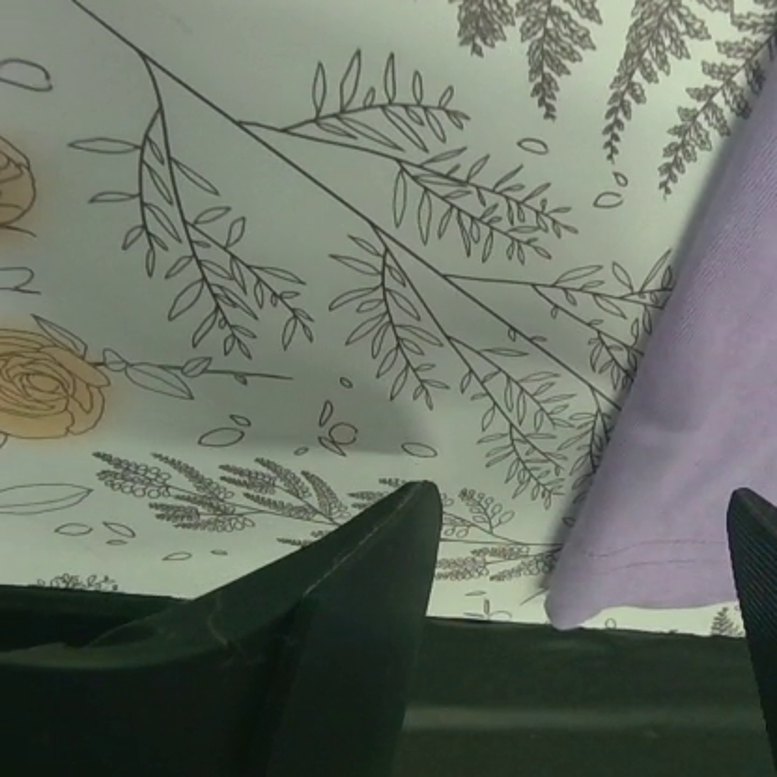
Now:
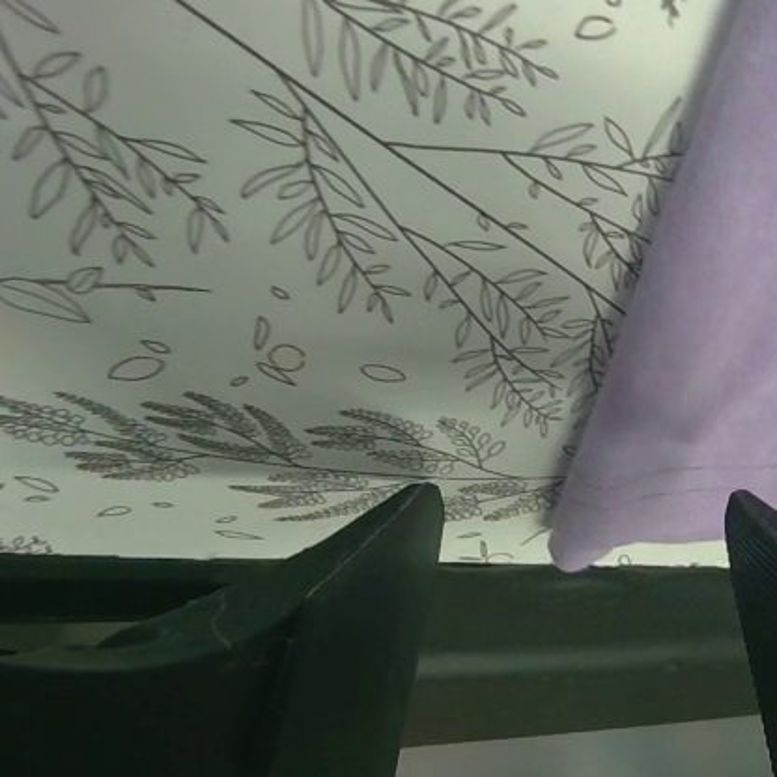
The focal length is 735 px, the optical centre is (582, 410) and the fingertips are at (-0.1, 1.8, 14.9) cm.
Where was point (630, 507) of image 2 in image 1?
[619, 572]
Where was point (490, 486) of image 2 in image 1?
[498, 550]
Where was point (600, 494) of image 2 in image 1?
[593, 559]
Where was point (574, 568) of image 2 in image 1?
[567, 627]
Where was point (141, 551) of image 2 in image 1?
[192, 593]
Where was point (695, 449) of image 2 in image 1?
[676, 524]
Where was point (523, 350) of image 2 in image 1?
[536, 435]
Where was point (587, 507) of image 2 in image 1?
[581, 571]
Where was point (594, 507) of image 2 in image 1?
[588, 571]
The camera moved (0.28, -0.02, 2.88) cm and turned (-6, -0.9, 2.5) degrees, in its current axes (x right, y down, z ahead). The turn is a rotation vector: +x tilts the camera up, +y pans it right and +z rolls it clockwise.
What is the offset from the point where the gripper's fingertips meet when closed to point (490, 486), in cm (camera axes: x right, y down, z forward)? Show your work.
Same point in image 1: (498, 550)
Lens distortion: small
With the camera's turn undone = (498, 550) rotated by (6, 0.9, -2.5) degrees = (515, 475)
Disparity in x = 515 - 490 = 25 px
Pixels from centre = 515 - 582 = -67 px
Depth = (focal length * move right - pixels from centre * move ahead) / disparity = (735 * 0.28 - (-67) * 2.88) / 25 = (205.8 - (-192.96)) / 25 = 398.76 / 25 = 16.0 cm
Right of the camera = (x - centre x) * depth / focal length = (490 - 582) * 16.0 / 735 = -2.0 cm
Down from the camera = (y - centre y) * depth / focal length = (486 - 410) * 16.0 / 735 = 1.7 cm
From the fingertips = (right, down, depth) - fingertips = (-2.0, 1.7, 16.0) - (-0.1, 1.8, 14.9) = (-1.9, -0.1, 1.1) cm
If I closed now, would that point be between the fingertips? maybe
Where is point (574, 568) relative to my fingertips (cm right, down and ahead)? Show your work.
Same point in image 1: (567, 627)
Lens distortion: small
With the camera's turn undone = (567, 627) rotated by (6, 0.9, -2.5) degrees = (586, 546)
Disparity in y = 546 - 568 = -22 px
Pixels from centre = 546 - 410 = 136 px
Depth = (focal length * move down - pixels from centre * move ahead) / disparity = (735 * (-0.02) - 136 * 2.88) / (-22) = (-14.7 - 391.68) / (-22) = -406.38 / (-22) = 18.5 cm
Right of the camera = (x - centre x) * depth / focal length = (574 - 582) * 18.5 / 735 = -0.2 cm
Down from the camera = (y - centre y) * depth / focal length = (568 - 410) * 18.5 / 735 = 4.0 cm
From the fingertips = (right, down, depth) - fingertips = (-0.2, 4.0, 18.5) - (-0.1, 1.8, 14.9) = (-0.1, 2.2, 3.6) cm
If I closed now, would that point be between the fingertips? no
